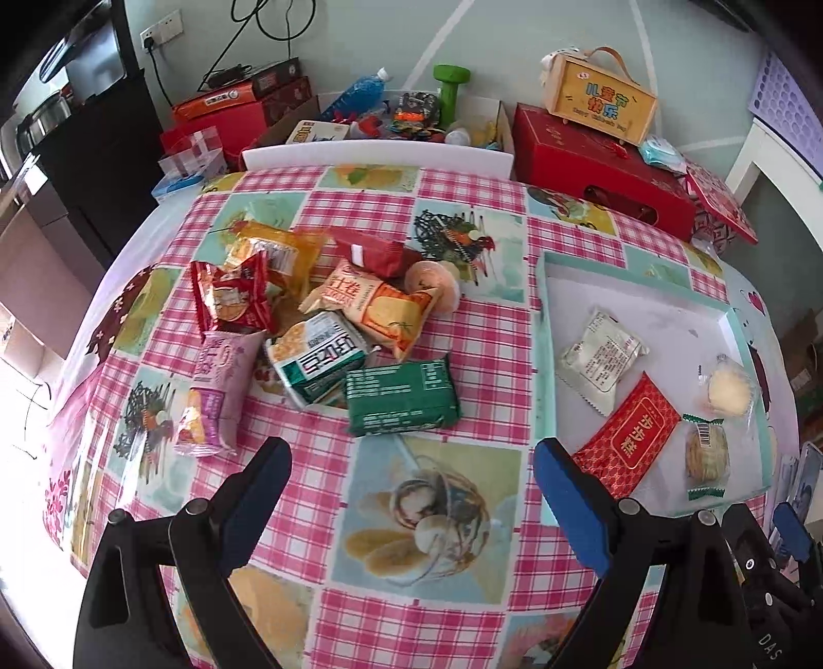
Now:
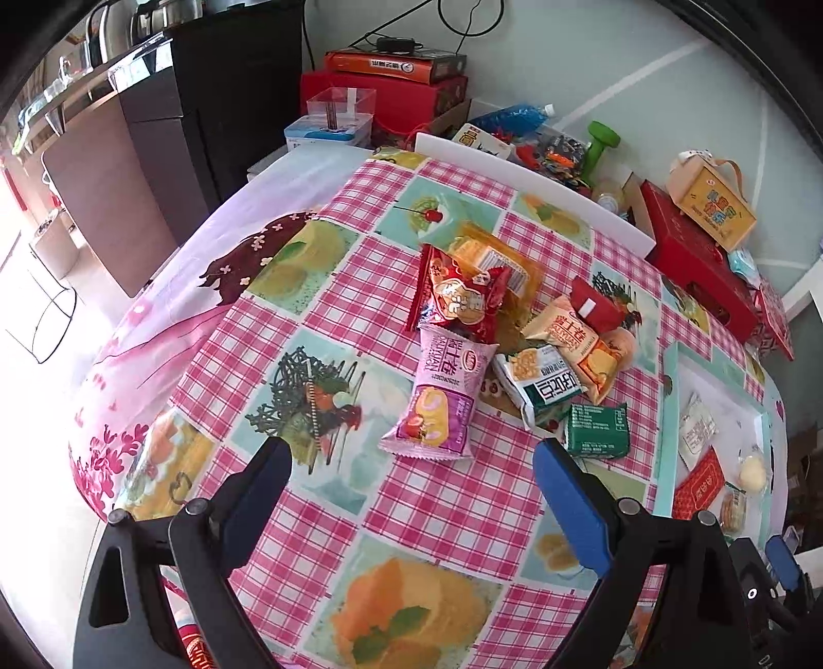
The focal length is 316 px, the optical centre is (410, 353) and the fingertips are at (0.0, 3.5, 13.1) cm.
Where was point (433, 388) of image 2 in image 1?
[193, 389]
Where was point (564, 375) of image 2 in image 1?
[338, 341]
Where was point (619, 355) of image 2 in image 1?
[423, 296]
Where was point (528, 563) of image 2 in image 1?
[338, 565]
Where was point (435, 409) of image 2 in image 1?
[193, 409]
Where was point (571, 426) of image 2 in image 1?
[349, 398]
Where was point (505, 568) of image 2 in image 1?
[311, 569]
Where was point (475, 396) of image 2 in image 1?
[232, 388]
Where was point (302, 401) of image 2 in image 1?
[141, 425]
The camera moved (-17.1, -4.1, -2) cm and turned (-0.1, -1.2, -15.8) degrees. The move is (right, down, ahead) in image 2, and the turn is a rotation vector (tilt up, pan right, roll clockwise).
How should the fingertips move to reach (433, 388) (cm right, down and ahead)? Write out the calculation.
In image 1: (193, 389)
Lens distortion: too large to triangulate
Estimated depth ≈ 21.4 cm
Right of the camera = (x - centre x) × depth / focal length = (433 - 410) × 21.4 / 316 = 1.6 cm
Down from the camera = (y - centre y) × depth / focal length = (388 - 353) × 21.4 / 316 = 2.4 cm
From the fingertips = (right, down, depth) - fingertips = (1.6, 2.4, 21.4) - (0.0, 3.5, 13.1) = (1.6, -1.1, 8.3) cm
Between the fingers? no
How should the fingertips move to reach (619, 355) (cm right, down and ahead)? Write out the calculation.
In image 1: (423, 296)
Lens distortion: too large to triangulate
Estimated depth ≈ 24.9 cm
Right of the camera ≈ 19.5 cm
Down from the camera ≈ 0.2 cm
From the fingertips = (right, down, depth) - fingertips = (19.5, 0.2, 24.9) - (0.0, 3.5, 13.1) = (19.5, -3.3, 11.8) cm
Between the fingers? no
